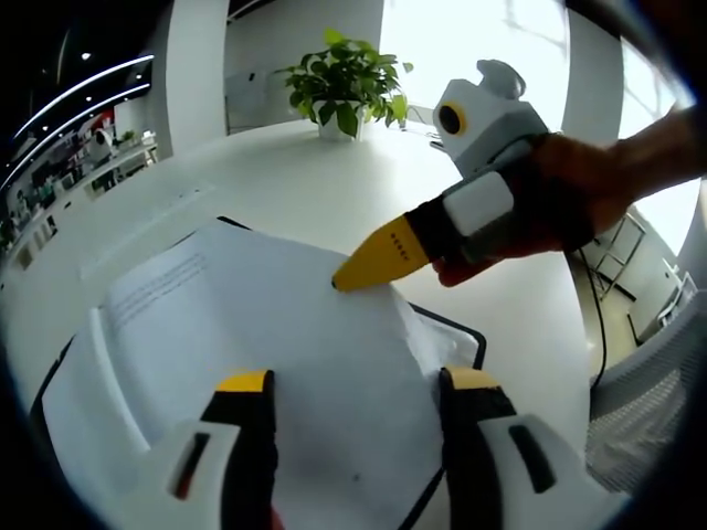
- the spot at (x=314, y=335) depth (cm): 14
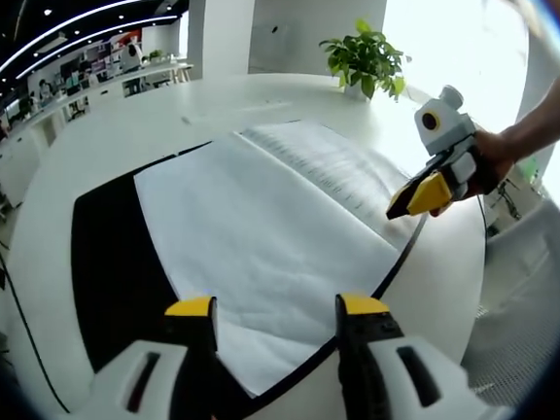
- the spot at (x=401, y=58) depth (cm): 57
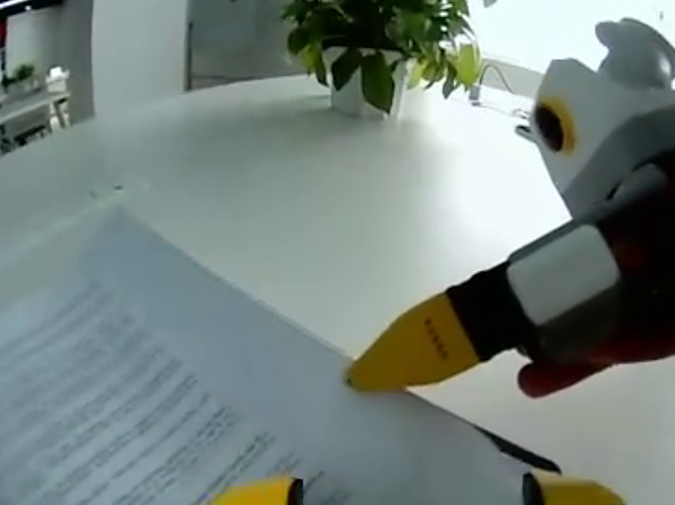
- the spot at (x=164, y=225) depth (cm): 31
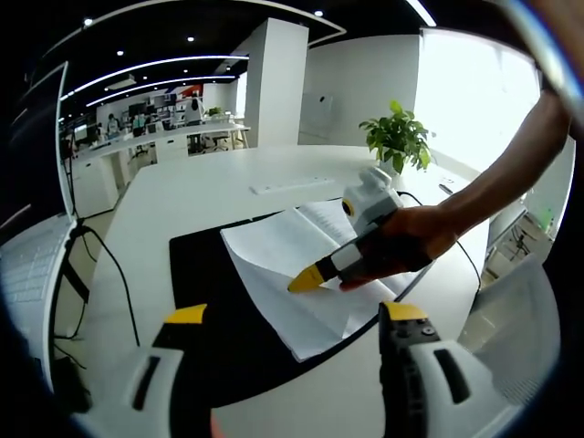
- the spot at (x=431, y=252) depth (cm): 19
